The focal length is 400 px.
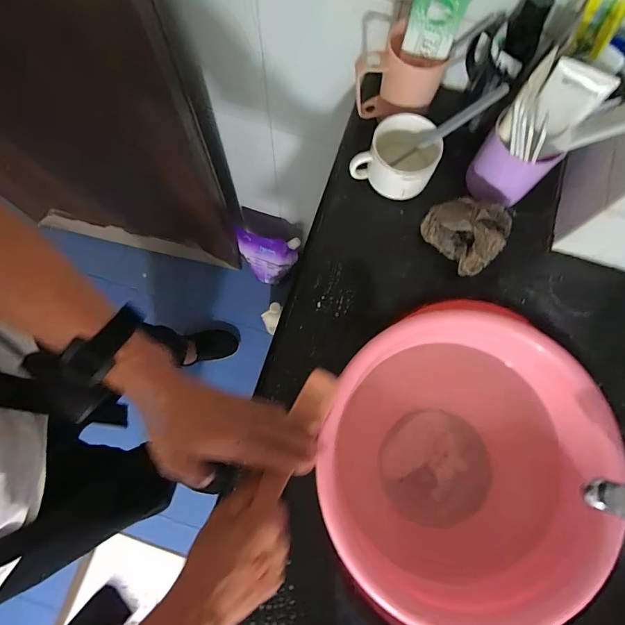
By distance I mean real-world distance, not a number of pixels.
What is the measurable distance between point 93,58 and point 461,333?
637 millimetres

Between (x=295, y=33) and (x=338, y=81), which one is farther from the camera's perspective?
(x=338, y=81)

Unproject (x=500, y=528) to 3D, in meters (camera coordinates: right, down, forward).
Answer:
(0.237, 0.273, 0.500)

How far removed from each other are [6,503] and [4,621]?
114.9cm

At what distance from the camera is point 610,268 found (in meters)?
0.52

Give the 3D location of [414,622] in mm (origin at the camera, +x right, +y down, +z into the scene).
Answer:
(104, 317, 404)

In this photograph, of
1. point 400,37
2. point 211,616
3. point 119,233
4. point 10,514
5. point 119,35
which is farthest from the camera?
point 119,233

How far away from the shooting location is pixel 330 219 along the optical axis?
1.809 feet

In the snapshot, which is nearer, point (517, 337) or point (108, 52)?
point (517, 337)

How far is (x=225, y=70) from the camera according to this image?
27.80 inches

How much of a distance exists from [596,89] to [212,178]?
26.40 inches

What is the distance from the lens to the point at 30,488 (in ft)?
1.18

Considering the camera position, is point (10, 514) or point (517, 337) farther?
point (517, 337)

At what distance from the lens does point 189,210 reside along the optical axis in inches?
40.68

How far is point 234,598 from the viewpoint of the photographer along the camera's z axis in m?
0.32

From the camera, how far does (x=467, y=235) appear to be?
0.48 meters

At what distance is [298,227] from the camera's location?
118.1 centimetres

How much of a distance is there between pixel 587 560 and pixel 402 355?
30.7 cm

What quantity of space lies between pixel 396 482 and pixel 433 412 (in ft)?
0.36

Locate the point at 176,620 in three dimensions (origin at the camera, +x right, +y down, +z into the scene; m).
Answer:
(-0.102, 0.230, 0.295)

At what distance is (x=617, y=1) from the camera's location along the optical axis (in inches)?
16.36

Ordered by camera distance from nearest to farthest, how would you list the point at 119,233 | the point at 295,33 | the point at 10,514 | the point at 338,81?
1. the point at 10,514
2. the point at 295,33
3. the point at 338,81
4. the point at 119,233

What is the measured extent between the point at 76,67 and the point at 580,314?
77.9cm
